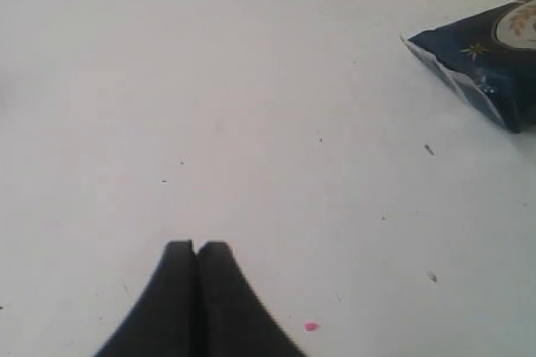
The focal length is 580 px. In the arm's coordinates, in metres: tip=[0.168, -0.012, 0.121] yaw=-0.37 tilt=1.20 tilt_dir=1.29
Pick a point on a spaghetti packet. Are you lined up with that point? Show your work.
Spaghetti packet: at (503, 62)
Spot straight below the gripper: below the picture
Error right in the picture ≈ 0.139 m
Error up in the picture ≈ 0.175 m
Picture right, in the arm's axes = (cos(yaw), sin(yaw)) = (cos(-0.37), sin(-0.37)) = (0.932, -0.362)
Picture up, in the arm's axes = (-sin(yaw), cos(yaw)) = (0.362, 0.932)
Move = error right × picture right + error up × picture up = 0.139 × (0.932, -0.362) + 0.175 × (0.362, 0.932) = (0.193, 0.113) m
New position = tip + move = (0.168, -0.012) + (0.193, 0.113) = (0.361, 0.101) m
Distance to move = √(0.193² + 0.113²) = 0.224 m
Lined up (within 0.02 m)? 0.224 ≥ 0.02, so no
